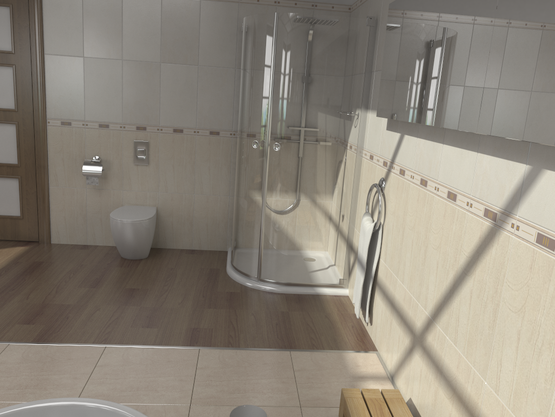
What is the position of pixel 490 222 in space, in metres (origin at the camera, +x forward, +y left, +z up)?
(1.61, -0.71, -0.05)

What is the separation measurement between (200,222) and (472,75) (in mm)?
2984

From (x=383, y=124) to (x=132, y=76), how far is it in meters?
2.16

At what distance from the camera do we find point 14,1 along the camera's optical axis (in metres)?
3.73

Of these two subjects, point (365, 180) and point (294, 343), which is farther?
point (365, 180)

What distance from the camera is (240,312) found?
10.2ft

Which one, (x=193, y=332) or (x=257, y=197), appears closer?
(x=193, y=332)

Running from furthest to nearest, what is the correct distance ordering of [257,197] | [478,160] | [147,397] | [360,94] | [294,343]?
[257,197] → [360,94] → [294,343] → [147,397] → [478,160]

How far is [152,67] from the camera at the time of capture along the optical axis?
3.90 m

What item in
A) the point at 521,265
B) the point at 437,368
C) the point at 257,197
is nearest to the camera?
the point at 521,265

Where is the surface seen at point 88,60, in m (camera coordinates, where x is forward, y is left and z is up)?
(3.85, 1.52, 1.18)

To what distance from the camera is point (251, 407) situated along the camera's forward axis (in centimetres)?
197

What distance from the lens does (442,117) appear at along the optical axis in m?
1.84

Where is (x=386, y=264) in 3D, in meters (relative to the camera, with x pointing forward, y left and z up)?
(2.68, -0.61, -0.31)

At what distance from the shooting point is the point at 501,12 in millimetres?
1454

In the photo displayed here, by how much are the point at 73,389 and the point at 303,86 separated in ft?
7.20

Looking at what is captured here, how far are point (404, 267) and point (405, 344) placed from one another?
0.37 m

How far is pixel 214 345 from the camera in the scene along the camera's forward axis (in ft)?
8.79

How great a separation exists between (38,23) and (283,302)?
9.39 ft

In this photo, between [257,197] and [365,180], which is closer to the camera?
[365,180]

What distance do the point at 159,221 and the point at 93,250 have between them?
1.95 ft

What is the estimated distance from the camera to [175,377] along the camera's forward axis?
7.73ft

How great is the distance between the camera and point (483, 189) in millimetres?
1664
